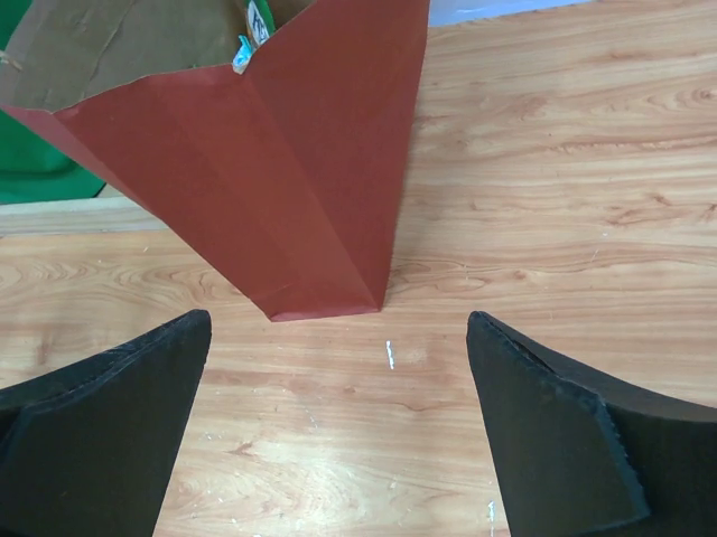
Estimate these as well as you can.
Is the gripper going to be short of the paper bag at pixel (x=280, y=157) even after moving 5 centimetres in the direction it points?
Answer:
yep
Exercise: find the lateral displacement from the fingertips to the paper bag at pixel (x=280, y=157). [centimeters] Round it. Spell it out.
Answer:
four centimetres left
